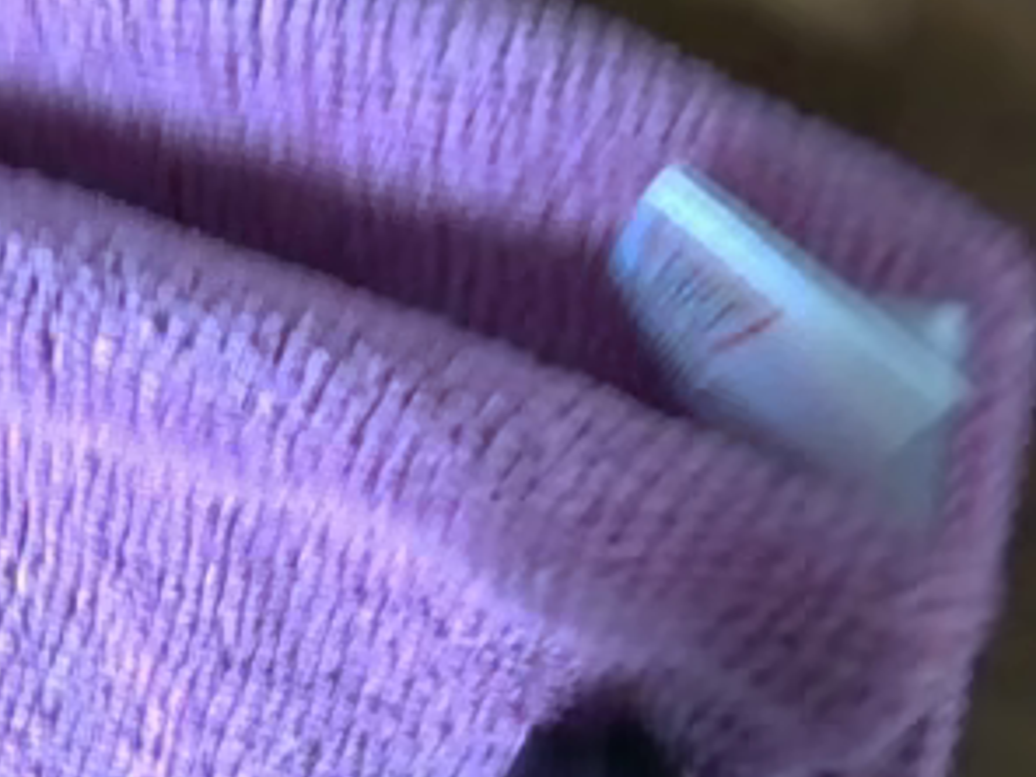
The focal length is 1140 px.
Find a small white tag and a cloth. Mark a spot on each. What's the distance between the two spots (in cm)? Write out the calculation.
Small white tag: pixel (810, 365), depth ~ 8.1 cm
Cloth: pixel (96, 477), depth ~ 9.5 cm
Gap across the image ~ 5.7 cm
Depth gap = 9.5 - 8.1 = 1.4 cm
Total distance = sqrt(gap across the image**2 + depth gap**2) = sqrt(5.7**2 + 1.4**2) = 5.9 cm
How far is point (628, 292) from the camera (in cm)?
8.7
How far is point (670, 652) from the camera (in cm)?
8.4
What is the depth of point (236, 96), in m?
0.090
